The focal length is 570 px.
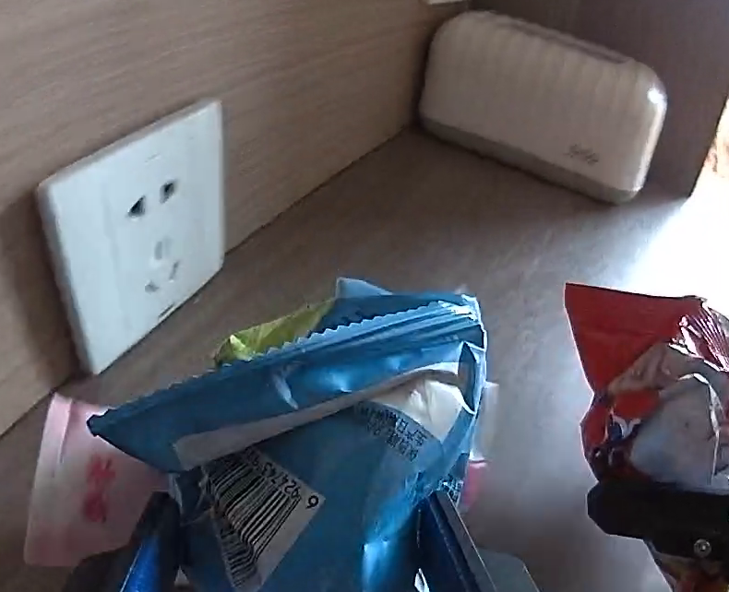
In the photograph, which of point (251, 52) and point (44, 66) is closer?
point (44, 66)

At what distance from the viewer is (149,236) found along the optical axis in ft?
0.66

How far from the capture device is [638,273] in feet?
1.04

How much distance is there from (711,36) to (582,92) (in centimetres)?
14.9

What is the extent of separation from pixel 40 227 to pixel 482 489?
175 millimetres

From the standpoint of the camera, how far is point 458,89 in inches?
15.01

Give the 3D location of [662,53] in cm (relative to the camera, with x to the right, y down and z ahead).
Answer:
(24.1, -19.9, 38.1)

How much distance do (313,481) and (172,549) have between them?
3.1cm

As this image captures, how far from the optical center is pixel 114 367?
208 millimetres

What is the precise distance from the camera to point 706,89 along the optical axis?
0.38m

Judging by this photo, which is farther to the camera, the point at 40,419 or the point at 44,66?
the point at 40,419

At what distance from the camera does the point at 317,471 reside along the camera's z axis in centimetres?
10.2

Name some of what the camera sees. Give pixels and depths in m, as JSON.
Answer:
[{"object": "blue wrapper", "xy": [321, 438], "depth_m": 0.106}]

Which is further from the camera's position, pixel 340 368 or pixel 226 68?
pixel 226 68

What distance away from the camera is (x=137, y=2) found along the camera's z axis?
160mm

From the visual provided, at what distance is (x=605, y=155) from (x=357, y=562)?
340 mm

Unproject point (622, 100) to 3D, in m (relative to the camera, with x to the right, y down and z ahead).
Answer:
(0.171, -0.132, 0.333)

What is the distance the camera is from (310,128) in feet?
0.96
